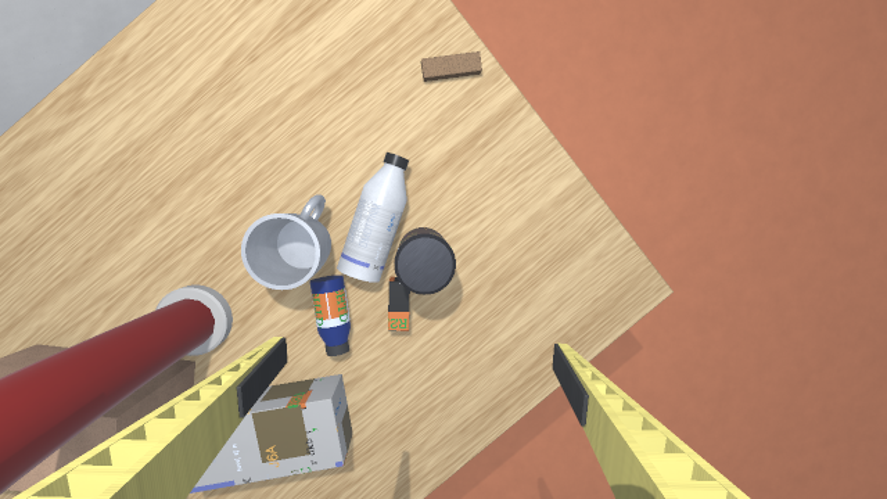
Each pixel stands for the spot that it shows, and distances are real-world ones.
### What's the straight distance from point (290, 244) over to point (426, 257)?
Approximately 8.2 inches

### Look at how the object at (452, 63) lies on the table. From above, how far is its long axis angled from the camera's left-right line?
Approximately 8°

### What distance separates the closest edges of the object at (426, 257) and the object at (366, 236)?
Approximately 0.3 inches

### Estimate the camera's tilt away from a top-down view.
Approximately 8°

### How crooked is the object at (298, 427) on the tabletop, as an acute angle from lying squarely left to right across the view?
Approximately 8°

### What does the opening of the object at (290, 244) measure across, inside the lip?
Approximately 2.9 inches

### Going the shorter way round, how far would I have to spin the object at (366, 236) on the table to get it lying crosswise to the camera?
Approximately 71°

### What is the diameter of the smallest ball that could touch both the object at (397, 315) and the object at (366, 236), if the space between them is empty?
Approximately 0.4 inches

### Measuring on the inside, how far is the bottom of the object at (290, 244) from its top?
Approximately 3.4 inches

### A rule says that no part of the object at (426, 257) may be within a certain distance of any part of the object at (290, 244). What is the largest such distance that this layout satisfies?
Approximately 3.2 inches

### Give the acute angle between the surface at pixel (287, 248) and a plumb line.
Approximately 89°

